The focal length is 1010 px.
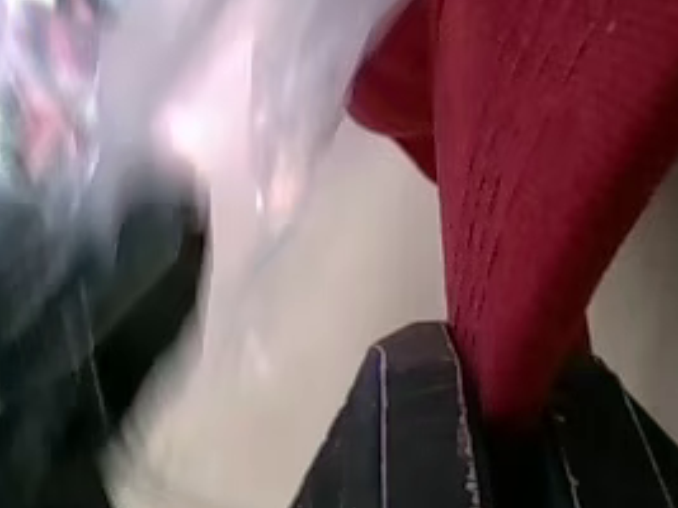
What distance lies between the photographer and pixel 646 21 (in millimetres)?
66

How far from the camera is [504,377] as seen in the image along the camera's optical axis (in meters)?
0.07

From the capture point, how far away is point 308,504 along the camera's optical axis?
68 mm

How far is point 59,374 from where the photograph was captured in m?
0.14

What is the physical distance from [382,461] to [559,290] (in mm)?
18

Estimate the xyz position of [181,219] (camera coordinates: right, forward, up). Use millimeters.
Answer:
(-22, 146, 5)

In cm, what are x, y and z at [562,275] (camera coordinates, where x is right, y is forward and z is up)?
(1.6, 7.1, -0.2)

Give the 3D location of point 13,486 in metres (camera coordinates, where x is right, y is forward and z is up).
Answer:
(-0.046, 0.144, -0.033)

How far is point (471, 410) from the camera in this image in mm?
73

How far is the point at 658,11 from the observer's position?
65 millimetres

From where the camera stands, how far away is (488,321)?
0.08m

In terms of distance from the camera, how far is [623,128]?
65 mm

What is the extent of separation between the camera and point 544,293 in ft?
0.24
